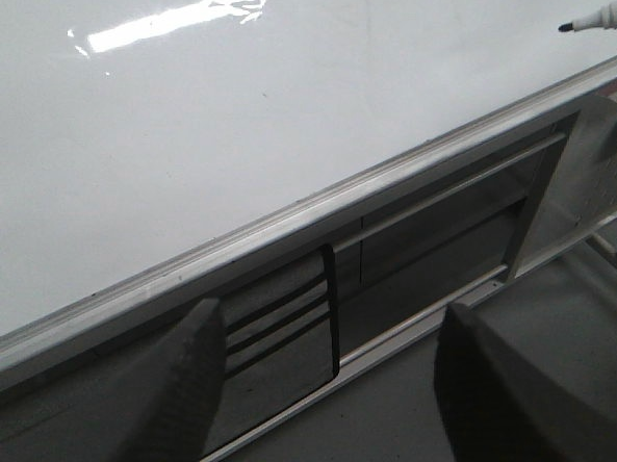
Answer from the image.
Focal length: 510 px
Prompt: Relative to the TCP, is the board at pixel (261, 119) off to the right? (yes/no)
Response: No.

Prompt: Tool tip moves 0.33 metres along its heading. Still short of the board at pixel (261, 119) afterwards? (yes/no)
Response: No.

